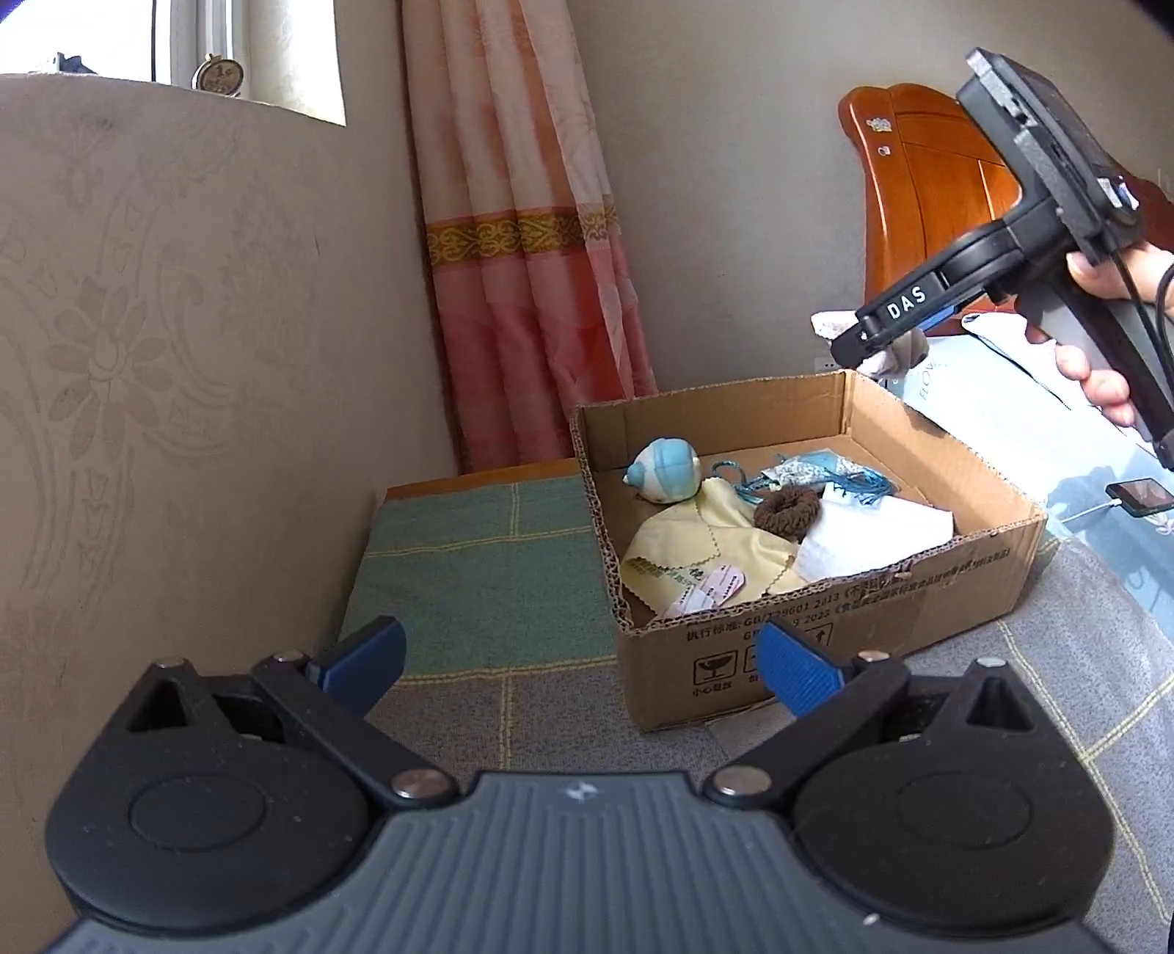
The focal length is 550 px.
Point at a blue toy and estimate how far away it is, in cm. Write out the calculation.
Position in the image: (662, 470)
Opposite edges: (645, 499), (691, 445)
Size in pixels = √((691 - 645)² + (499 - 445)²) = 71 px
Physical size ≈ 4.9 cm
Depth = focal length × physical size / size in pixels = 550 × 4.9 / 71 = 38.0 cm
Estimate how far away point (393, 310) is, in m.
0.593
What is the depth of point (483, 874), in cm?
4.5
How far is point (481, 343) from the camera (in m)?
0.795
